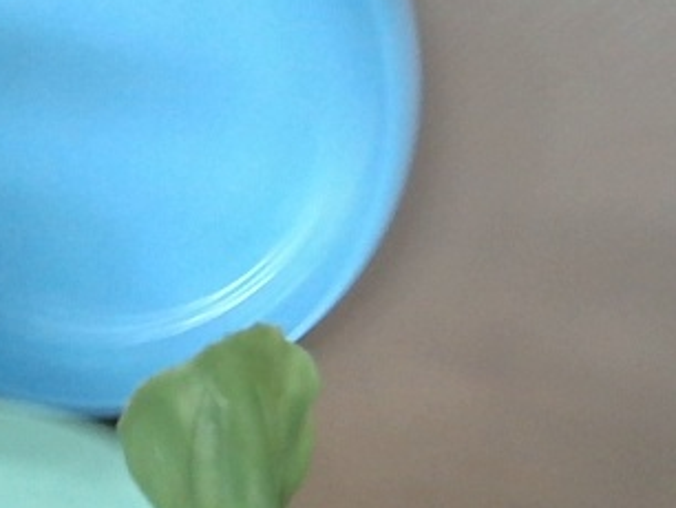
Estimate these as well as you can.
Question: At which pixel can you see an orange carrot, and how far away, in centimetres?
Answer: No orange carrot in view, so I can't say.

Question: How far does the camera sit from the surface at (14, 279)? No need to be exact.
Answer: Around 28cm

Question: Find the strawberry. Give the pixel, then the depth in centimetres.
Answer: I can't spot any strawberry.

